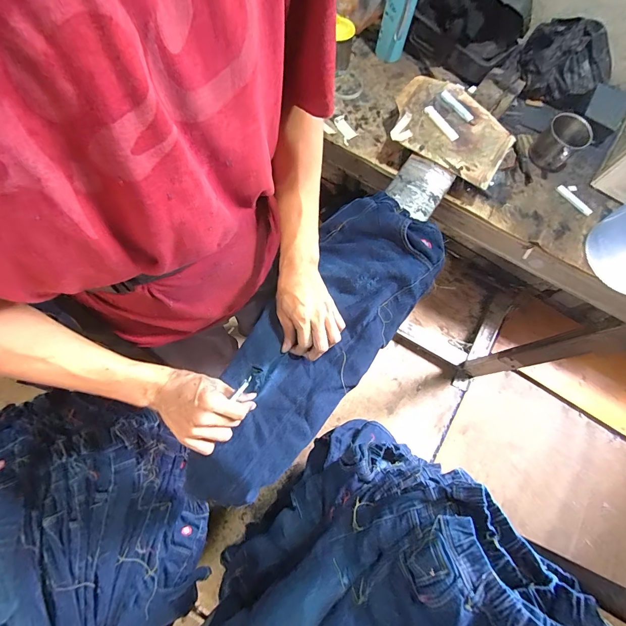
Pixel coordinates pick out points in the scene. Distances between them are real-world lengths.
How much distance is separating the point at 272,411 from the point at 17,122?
1.363 feet

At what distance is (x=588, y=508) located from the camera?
1311 mm

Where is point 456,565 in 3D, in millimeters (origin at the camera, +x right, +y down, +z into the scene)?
(203, 358, 464)

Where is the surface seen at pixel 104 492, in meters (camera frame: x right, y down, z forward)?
(-0.418, 0.361, 0.657)

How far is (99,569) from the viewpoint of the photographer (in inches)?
25.60

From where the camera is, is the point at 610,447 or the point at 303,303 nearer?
the point at 303,303

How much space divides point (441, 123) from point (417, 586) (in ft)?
2.610

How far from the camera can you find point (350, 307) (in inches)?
21.08

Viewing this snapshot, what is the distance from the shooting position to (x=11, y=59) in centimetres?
15.4

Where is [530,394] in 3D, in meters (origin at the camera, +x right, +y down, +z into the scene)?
(0.926, 0.346, 1.393)

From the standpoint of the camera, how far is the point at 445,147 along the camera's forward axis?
636 millimetres

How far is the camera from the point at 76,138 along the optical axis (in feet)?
0.628

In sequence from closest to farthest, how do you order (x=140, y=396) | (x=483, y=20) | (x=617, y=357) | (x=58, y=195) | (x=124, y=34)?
(x=124, y=34) < (x=58, y=195) < (x=140, y=396) < (x=483, y=20) < (x=617, y=357)

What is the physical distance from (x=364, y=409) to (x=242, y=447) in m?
0.992

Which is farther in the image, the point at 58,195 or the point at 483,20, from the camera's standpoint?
the point at 483,20

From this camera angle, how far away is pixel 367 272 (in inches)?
20.94

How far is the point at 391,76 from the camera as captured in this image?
77.1cm

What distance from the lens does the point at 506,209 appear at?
2.185 feet

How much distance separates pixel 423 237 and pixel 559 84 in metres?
0.537

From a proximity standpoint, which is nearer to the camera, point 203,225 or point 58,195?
point 58,195

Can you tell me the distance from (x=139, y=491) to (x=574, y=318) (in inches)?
62.77

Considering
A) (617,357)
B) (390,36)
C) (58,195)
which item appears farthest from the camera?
(617,357)

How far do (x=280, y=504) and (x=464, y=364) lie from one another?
915 mm
